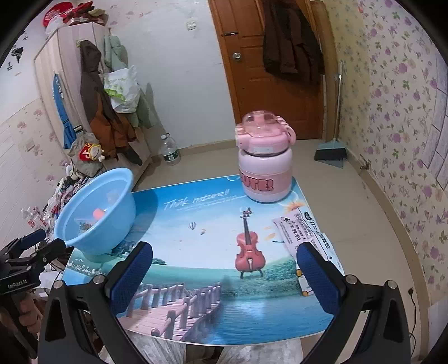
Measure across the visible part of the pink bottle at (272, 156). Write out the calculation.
True span ~ 9.4 cm
Endpoints: (238, 156), (292, 156)
Apparent span = 292 - 238 = 54 px
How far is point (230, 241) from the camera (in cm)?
27.6
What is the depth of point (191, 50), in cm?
107.5
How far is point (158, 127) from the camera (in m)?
1.586
